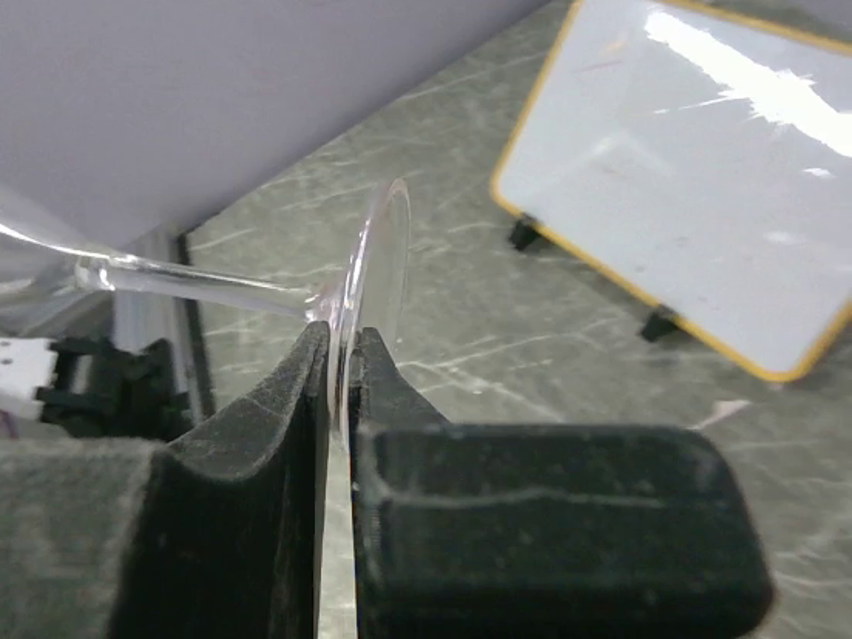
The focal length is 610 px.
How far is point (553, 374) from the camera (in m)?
0.505
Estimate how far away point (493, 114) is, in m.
0.680
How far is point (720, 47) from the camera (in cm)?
43.6
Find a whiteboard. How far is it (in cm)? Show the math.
Position in the image: (678, 152)
Opposite edges: (645, 299), (773, 25)
Span in pixels = sqrt((773 - 645)^2 + (299 - 25)^2) = 302 px
True span ≈ 21.1 cm
Depth = focal length * true span / span in pixels = 610 * 21.1 / 302 = 42.6 cm
